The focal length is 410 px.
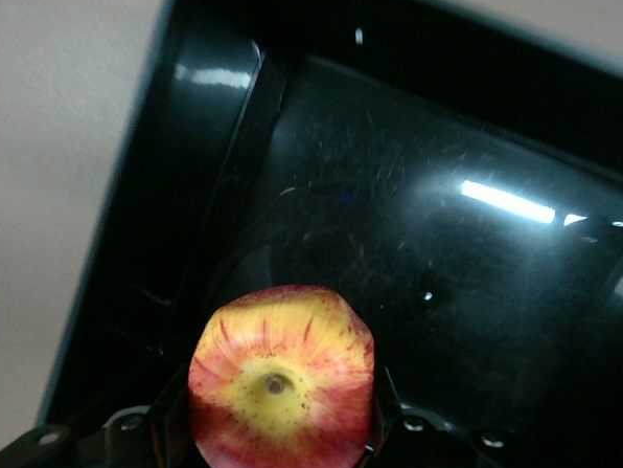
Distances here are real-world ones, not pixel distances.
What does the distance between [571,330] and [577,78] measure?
0.16 m

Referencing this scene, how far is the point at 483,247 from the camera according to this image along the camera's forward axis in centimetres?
24.4

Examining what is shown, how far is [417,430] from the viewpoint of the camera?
0.358 feet

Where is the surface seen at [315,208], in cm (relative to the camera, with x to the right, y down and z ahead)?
(0.2, -1.5, 25.3)

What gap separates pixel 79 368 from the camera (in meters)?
0.19

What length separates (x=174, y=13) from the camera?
0.15 meters

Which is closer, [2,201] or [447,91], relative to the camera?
[447,91]

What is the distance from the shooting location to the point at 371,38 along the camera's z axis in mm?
187

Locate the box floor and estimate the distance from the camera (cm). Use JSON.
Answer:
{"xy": [441, 229], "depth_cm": 24.6}

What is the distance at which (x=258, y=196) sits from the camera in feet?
0.84

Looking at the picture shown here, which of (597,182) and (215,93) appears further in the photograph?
(597,182)

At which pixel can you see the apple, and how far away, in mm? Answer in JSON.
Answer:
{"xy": [281, 386], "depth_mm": 129}

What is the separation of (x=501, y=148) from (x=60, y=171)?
28.6cm

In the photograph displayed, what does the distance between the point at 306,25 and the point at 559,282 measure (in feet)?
0.67

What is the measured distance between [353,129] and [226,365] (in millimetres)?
166

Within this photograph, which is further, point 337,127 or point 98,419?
point 337,127

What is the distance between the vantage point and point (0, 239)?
287mm

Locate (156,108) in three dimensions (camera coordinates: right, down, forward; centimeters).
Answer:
(-6.4, -5.2, 16.7)

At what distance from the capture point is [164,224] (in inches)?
8.40
